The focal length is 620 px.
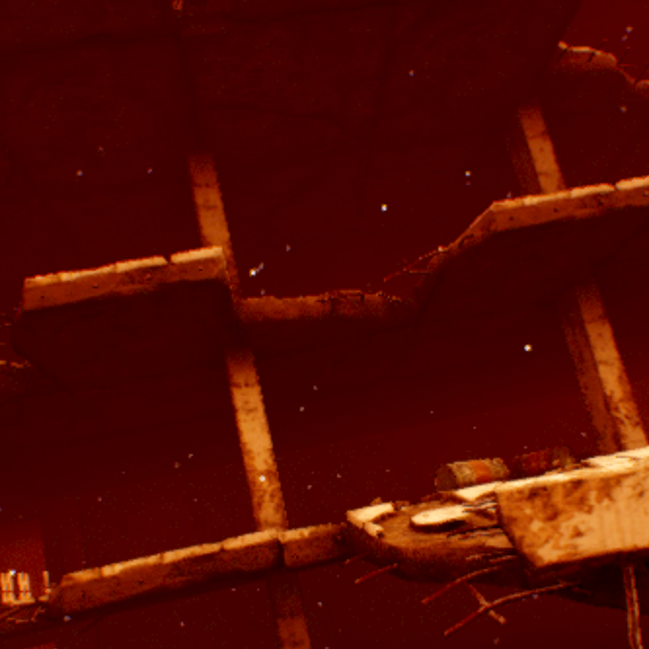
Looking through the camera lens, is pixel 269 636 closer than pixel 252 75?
No

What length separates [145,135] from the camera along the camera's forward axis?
9161mm

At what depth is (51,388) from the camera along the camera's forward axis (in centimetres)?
861

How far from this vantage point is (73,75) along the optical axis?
26.3 ft

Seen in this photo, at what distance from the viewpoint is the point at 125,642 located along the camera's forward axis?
542 inches

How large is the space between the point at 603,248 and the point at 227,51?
516 cm

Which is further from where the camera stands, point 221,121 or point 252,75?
point 221,121

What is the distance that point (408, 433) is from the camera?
16.0 m

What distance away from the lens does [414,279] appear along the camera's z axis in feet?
49.5

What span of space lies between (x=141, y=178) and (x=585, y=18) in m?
9.21

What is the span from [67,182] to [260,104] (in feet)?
10.1

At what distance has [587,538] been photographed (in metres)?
3.04

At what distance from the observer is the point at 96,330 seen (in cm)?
730

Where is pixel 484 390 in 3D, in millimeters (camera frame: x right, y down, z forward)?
(3632, 1573, 13920)

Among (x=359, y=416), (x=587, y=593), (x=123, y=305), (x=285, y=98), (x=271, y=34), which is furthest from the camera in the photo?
(x=359, y=416)

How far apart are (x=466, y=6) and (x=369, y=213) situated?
167 inches

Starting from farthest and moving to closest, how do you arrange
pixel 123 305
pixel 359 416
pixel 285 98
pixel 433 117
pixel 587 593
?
pixel 359 416 → pixel 433 117 → pixel 285 98 → pixel 123 305 → pixel 587 593

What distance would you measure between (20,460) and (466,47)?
9.83 metres

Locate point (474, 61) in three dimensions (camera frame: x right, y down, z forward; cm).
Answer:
(206, -343, 917)

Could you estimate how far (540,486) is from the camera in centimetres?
309

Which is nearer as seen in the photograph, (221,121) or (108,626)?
(221,121)

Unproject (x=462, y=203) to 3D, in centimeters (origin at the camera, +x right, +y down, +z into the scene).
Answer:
(268, -218, 1246)

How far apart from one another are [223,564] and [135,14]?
5878mm
